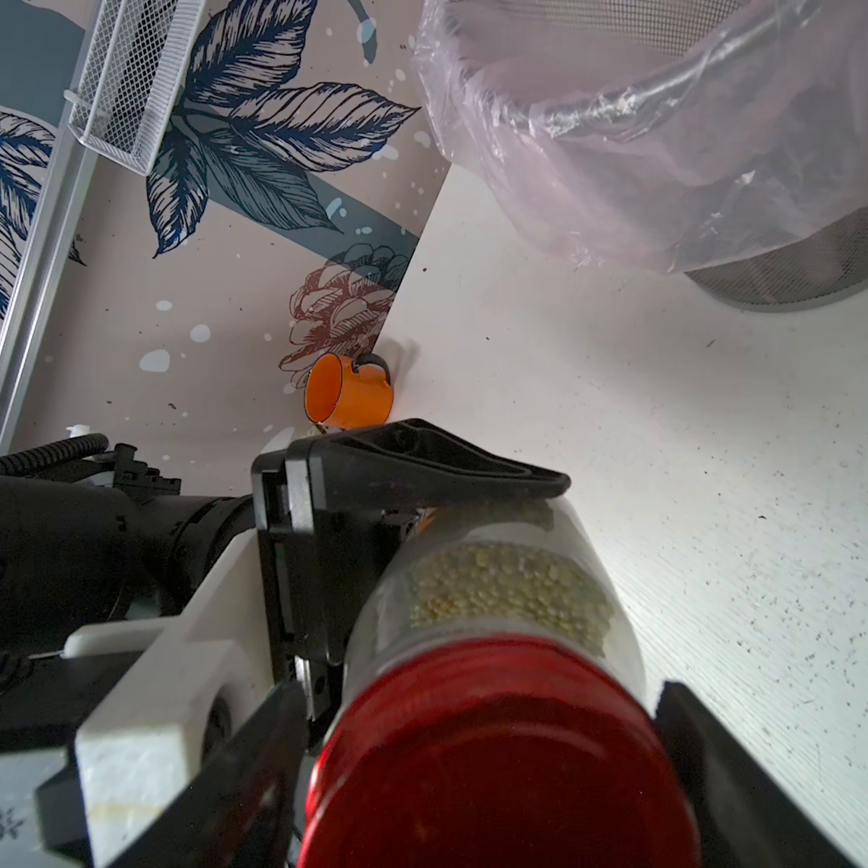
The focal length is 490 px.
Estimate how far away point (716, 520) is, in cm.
37.8
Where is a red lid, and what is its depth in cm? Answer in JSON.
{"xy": [500, 761], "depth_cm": 7.0}
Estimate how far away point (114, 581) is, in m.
0.177
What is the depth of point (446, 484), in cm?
15.6
